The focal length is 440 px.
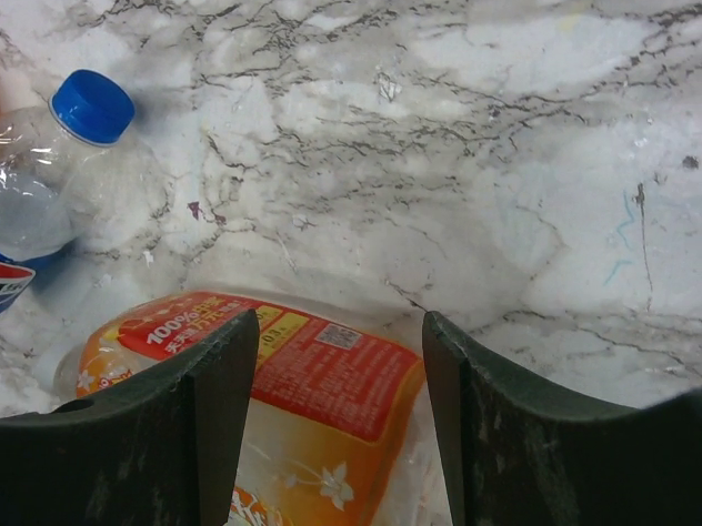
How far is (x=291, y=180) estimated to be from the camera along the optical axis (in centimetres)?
19.7

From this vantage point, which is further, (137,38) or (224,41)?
(137,38)

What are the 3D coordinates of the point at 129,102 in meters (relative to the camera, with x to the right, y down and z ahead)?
(-0.106, -0.077, 0.209)

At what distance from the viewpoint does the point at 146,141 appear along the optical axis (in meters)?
0.228

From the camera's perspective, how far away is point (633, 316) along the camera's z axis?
152mm

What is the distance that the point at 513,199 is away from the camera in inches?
6.32

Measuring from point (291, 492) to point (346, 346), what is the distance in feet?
0.175

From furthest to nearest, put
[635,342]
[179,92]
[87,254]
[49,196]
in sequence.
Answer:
1. [87,254]
2. [49,196]
3. [179,92]
4. [635,342]

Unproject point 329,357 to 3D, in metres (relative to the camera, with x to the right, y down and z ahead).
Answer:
(-0.008, 0.035, 0.159)

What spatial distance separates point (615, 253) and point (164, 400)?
148 millimetres

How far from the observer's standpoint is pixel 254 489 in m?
0.141

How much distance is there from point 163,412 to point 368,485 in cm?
7.5

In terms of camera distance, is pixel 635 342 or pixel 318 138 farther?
pixel 318 138

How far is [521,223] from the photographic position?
16.1 cm

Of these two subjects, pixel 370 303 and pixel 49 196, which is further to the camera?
pixel 49 196

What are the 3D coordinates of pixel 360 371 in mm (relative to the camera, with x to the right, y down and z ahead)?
(3, 38, 154)

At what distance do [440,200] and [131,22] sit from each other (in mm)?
179

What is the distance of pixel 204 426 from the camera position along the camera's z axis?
0.098 metres

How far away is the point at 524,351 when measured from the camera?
16.9 cm

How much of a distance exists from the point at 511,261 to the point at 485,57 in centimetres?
7.5

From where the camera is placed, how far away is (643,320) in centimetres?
15.0

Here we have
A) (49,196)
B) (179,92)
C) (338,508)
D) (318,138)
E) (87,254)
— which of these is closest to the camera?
(338,508)

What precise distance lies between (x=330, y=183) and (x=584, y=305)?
0.112 meters
